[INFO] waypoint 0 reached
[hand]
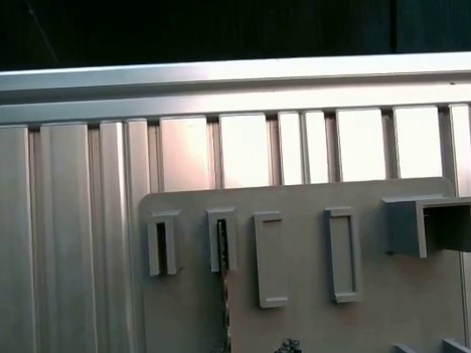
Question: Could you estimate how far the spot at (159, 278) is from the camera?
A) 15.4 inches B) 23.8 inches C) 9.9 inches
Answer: C) 9.9 inches

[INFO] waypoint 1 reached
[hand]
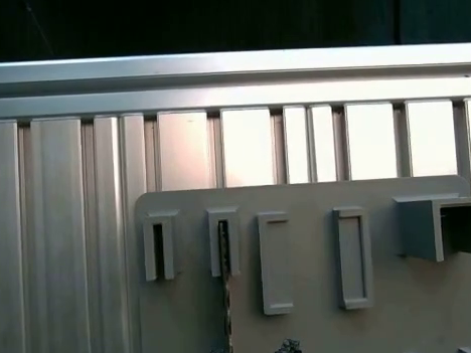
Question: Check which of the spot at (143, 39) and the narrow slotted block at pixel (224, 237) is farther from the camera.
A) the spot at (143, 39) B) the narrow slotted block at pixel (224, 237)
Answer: A) the spot at (143, 39)

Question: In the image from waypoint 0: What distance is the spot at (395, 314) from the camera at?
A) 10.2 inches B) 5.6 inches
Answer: A) 10.2 inches

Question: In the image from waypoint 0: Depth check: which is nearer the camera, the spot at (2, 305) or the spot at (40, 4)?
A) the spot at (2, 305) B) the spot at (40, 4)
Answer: A) the spot at (2, 305)

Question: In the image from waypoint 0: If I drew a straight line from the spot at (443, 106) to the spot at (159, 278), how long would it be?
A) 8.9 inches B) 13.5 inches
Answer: A) 8.9 inches

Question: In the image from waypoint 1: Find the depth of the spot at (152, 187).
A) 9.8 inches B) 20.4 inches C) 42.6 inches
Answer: A) 9.8 inches

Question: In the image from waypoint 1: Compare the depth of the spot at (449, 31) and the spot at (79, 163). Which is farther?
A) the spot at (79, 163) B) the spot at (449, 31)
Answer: B) the spot at (449, 31)

